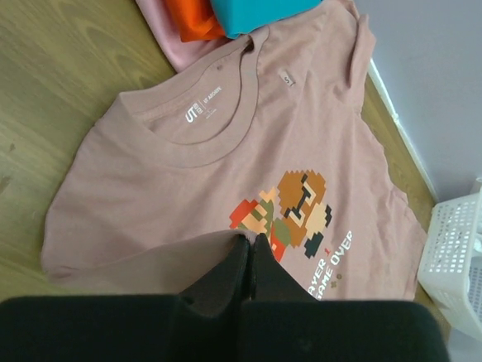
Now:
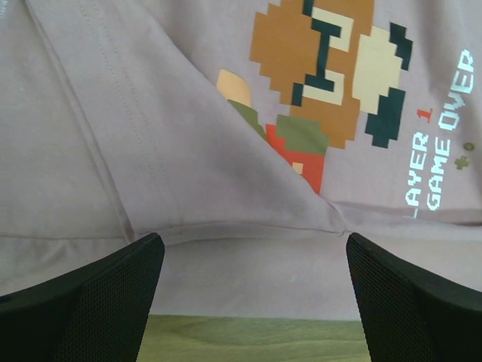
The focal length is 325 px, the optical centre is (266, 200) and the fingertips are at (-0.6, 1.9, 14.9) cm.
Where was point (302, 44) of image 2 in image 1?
[296, 193]
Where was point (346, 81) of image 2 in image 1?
[305, 218]
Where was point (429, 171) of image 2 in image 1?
[320, 281]
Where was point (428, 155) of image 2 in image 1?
[322, 272]
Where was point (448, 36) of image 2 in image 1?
[346, 222]
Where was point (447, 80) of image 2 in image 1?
[340, 240]
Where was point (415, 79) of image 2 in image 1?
[328, 233]
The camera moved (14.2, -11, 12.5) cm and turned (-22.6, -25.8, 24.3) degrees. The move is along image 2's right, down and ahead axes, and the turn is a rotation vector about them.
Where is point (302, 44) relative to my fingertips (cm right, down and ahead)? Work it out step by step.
Match in image 1: (296, 193)
Lens distortion: small
With the camera's turn undone = (296, 193) rotated by (22.6, 25.8, -24.3) degrees = (432, -8)
Parallax in x = 432 - 302 = 130 px
Pixels from centre = 432 - 266 = 166 px
Depth = (focal length · move right - pixels from centre · move ahead) / parallax = (325 · 14.2 - 166 · 12.5) / 130 = (4615 - 2075) / 130 = 2540 / 130 = 19.5 cm
Right of the camera = (x - centre x) · depth / focal length = (302 - 266) · 19.5 / 325 = 2.2 cm
Down from the camera = (y - centre y) · depth / focal length = (44 - 200) · 19.5 / 325 = -9.4 cm
From the fingertips = (right, down, depth) - fingertips = (2.2, -9.4, 19.5) - (-0.6, 1.9, 14.9) = (2.8, -11.3, 4.6) cm
Would the fingertips close on that exact spot? no
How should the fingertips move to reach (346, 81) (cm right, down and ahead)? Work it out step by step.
Match in image 1: (305, 218)
Lens distortion: small
With the camera's turn undone = (305, 218) rotated by (22.6, 25.8, -24.3) degrees = (455, 17)
Parallax in x = 455 - 346 = 109 px
Pixels from centre = 455 - 266 = 189 px
Depth = (focal length · move right - pixels from centre · move ahead) / parallax = (325 · 14.2 - 189 · 12.5) / 109 = (4615 - 2362.5) / 109 = 2252.5 / 109 = 20.7 cm
Right of the camera = (x - centre x) · depth / focal length = (346 - 266) · 20.7 / 325 = 5.1 cm
Down from the camera = (y - centre y) · depth / focal length = (81 - 200) · 20.7 / 325 = -7.6 cm
From the fingertips = (right, down, depth) - fingertips = (5.1, -7.6, 20.7) - (-0.6, 1.9, 14.9) = (5.7, -9.5, 5.8) cm
Would the fingertips close on that exact spot? no
